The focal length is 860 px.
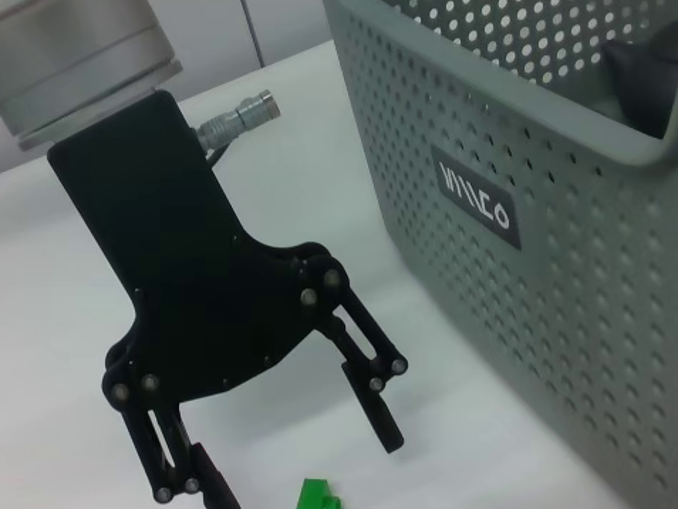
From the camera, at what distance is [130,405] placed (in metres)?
0.279

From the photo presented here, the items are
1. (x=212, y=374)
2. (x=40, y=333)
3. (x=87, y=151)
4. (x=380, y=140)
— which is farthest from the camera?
(x=40, y=333)

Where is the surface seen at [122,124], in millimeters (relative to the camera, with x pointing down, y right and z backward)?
(-37, -61, -242)

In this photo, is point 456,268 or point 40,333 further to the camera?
point 40,333

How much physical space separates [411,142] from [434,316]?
4.07 inches

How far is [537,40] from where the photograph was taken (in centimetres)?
48.2

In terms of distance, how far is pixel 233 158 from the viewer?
0.584 metres

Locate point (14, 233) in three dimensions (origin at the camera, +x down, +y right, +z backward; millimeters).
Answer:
(-14, -218, -575)

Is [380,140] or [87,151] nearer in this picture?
[87,151]

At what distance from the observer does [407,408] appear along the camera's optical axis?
36.4cm

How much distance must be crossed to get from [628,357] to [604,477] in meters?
0.074

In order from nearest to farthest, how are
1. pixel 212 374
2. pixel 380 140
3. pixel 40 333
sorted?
pixel 212 374 → pixel 380 140 → pixel 40 333

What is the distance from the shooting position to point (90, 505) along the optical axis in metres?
0.365

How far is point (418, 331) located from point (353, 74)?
121mm

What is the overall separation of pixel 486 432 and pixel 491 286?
6.3 centimetres

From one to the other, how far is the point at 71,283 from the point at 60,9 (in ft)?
1.012

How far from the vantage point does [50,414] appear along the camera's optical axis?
0.418m

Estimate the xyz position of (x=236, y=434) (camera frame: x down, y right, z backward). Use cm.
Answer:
(7.9, -4.5, -37.6)

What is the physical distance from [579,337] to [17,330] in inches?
13.10

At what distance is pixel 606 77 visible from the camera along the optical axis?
505 mm

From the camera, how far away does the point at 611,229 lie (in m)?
0.227

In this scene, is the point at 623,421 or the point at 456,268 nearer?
the point at 623,421

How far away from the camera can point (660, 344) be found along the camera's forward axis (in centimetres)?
23.3
